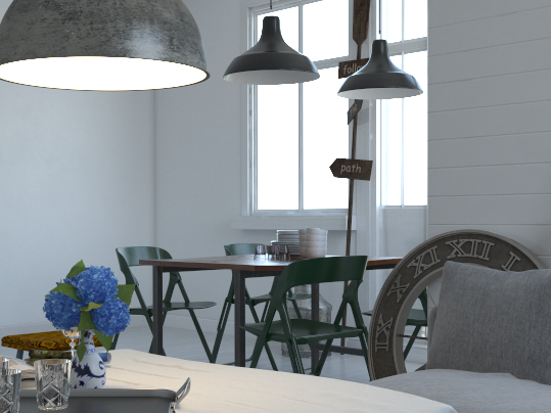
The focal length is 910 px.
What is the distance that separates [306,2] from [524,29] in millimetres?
4443

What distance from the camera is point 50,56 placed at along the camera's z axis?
2.20m

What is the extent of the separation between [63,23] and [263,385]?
1.14 meters

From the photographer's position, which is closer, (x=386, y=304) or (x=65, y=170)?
(x=386, y=304)

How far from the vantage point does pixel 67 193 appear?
9.36 m

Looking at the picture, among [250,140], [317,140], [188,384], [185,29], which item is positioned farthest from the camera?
[250,140]

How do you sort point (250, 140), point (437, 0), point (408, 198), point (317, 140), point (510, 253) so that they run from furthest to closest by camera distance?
1. point (250, 140)
2. point (317, 140)
3. point (408, 198)
4. point (437, 0)
5. point (510, 253)

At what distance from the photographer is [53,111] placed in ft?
30.3

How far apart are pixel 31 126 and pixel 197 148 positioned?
1.77 metres

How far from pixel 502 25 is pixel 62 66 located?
2615 mm

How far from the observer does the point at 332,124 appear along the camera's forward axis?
8.49 meters

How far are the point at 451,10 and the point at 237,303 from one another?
200 centimetres

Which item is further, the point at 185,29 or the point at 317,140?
the point at 317,140

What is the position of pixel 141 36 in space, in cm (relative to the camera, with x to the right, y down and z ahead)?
(-33, -42, 224)

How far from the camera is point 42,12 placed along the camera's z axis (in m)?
2.23

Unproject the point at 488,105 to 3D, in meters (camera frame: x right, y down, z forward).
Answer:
(1.06, -0.50, 4.64)

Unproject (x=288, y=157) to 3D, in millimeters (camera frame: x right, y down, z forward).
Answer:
(125, -470, 8862)

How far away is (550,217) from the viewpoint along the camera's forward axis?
14.5 ft

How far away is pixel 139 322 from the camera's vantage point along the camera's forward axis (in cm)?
999

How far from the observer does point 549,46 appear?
442cm

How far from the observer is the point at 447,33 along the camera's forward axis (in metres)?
4.81

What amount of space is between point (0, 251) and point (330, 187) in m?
3.29
